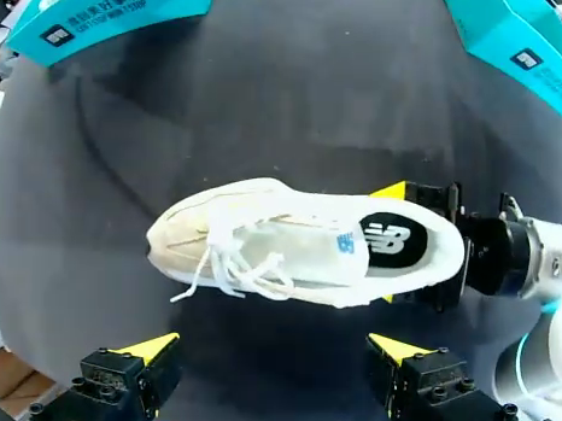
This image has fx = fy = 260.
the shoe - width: 3.0in.
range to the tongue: 7.7in.
